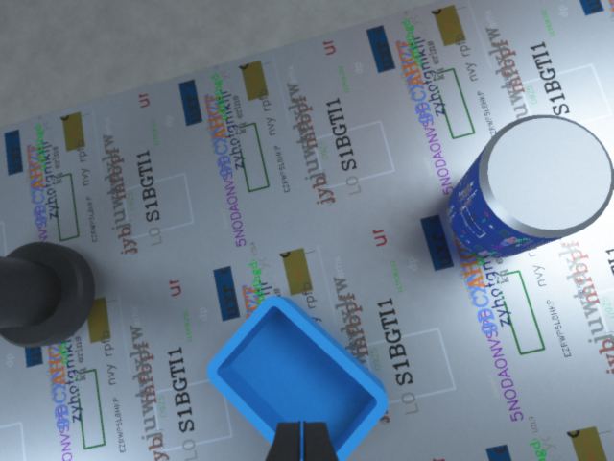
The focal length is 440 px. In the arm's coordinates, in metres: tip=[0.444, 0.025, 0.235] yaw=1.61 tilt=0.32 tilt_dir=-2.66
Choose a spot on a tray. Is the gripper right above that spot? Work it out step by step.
Tray: at (296, 376)
Going straight down, the gripper lands at: (340, 355)
Error right in the image ≈ -0.037 m
Error up in the image ≈ -0.021 m
Image right, in the arm's axes = (cos(yaw), sin(yaw)) = (cos(1.61), sin(1.61)) = (-0.039, 0.999)
Image up, in the arm's axes = (-sin(yaw), cos(yaw)) = (-0.999, -0.039)
Move = error right · image right + error up · image up = -0.037 · (-0.039, 0.999) + (-0.021) · (-0.999, -0.039) = (0.022, -0.036) m
New position = tip + move = (0.444, 0.025) + (0.022, -0.036) = (0.466, -0.011) m
Length of the move = √(0.022² + (-0.036)²) = 0.042 m
Lined up (within 0.02 m)? 0.042 ≥ 0.02, so no
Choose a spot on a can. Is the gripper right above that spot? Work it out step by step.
Can: at (531, 187)
Going straight down, the gripper lands at: (340, 355)
Error right in the image ≈ 0.115 m
Error up in the image ≈ 0.101 m
Image right, in the arm's axes = (cos(yaw), sin(yaw)) = (cos(1.61), sin(1.61)) = (-0.039, 0.999)
Image up, in the arm's axes = (-sin(yaw), cos(yaw)) = (-0.999, -0.039)
Move = error right · image right + error up · image up = 0.115 · (-0.039, 0.999) + 0.101 · (-0.999, -0.039) = (-0.105, 0.111) m
New position = tip + move = (0.444, 0.025) + (-0.105, 0.111) = (0.339, 0.136) m
Length of the move = √((-0.105)² + 0.111²) = 0.153 m
Lined up (within 0.02 m)? 0.153 ≥ 0.02, so no
